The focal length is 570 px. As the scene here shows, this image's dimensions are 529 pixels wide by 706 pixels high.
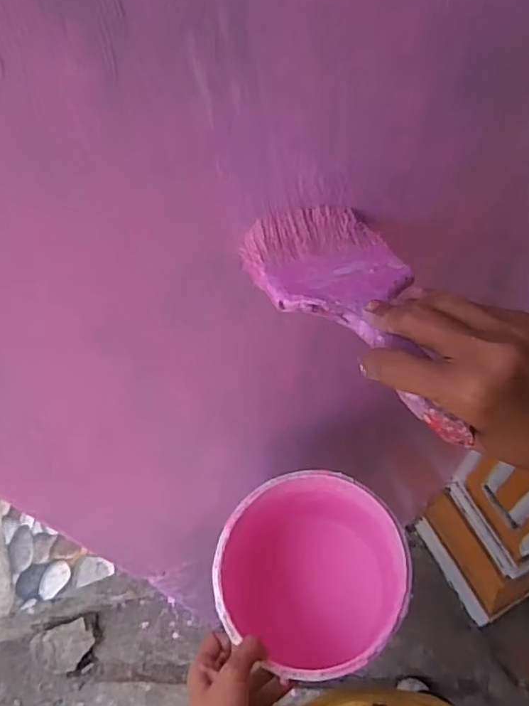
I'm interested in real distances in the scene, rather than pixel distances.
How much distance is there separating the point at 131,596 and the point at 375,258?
1.305m

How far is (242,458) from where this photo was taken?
0.686 m

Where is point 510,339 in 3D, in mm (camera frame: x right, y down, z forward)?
(113, -6, 249)

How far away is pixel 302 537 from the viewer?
0.680 metres

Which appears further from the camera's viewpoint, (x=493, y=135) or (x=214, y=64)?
(x=493, y=135)

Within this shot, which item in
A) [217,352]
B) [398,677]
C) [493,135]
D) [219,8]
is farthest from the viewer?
[398,677]

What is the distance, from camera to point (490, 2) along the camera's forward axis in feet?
1.011

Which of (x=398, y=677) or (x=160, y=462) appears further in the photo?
(x=398, y=677)

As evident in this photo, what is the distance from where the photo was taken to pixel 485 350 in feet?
0.823

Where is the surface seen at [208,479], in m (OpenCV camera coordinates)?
(-0.065, 0.152, 0.691)

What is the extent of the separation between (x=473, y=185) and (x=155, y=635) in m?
1.319

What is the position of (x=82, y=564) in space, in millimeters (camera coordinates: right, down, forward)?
(-423, 496, 1370)

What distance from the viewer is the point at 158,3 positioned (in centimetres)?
24.4

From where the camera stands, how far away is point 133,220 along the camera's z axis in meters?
0.330

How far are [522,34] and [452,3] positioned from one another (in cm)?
7.0

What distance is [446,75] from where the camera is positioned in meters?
0.337

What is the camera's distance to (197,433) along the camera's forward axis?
573mm

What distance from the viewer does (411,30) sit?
29.9 centimetres

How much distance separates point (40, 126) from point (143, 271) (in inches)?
4.46

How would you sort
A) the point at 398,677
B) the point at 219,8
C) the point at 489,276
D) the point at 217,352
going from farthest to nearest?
the point at 398,677 → the point at 489,276 → the point at 217,352 → the point at 219,8

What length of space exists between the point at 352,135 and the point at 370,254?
75mm

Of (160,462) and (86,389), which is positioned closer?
(86,389)

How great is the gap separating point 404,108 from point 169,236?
0.164 metres
